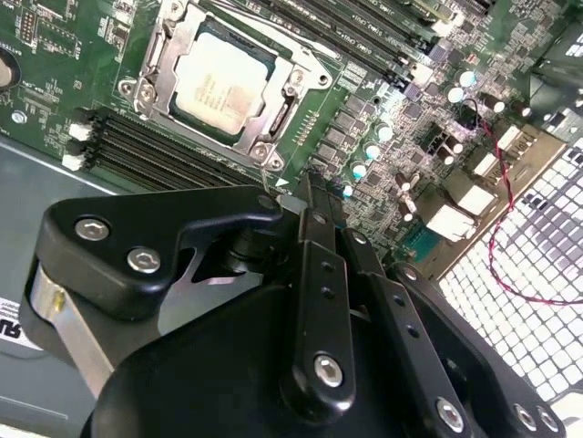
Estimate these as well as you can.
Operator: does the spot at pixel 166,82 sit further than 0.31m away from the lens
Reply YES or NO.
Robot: NO
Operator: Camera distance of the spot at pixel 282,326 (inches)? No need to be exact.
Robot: 3in
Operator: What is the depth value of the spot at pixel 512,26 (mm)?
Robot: 180mm
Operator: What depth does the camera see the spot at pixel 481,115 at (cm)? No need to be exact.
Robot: 20cm
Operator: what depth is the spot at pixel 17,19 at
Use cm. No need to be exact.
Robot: 18cm
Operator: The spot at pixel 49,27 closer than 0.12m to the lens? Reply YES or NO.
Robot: NO
